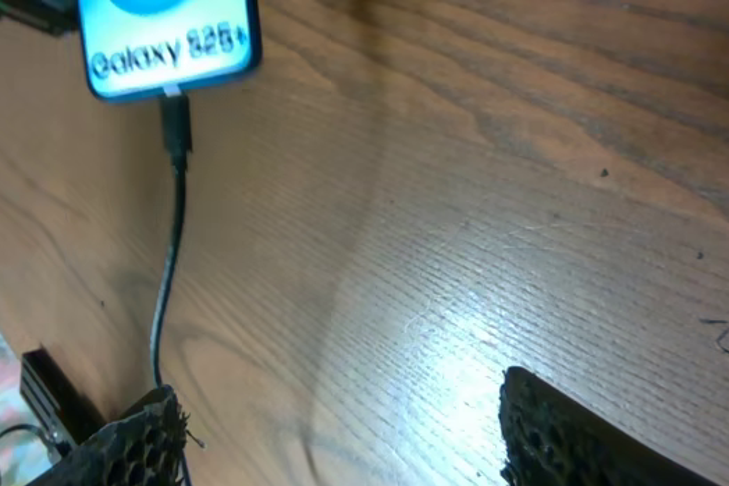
Q: how far ahead of the gripper tips is the phone along its axis
Reply in plain English.
A: Approximately 115mm.
Q: The phone is the target. How far do I shift sideways and vertically to align? Reply in plain English.
A: The offset is 62mm to the left and 70mm up.
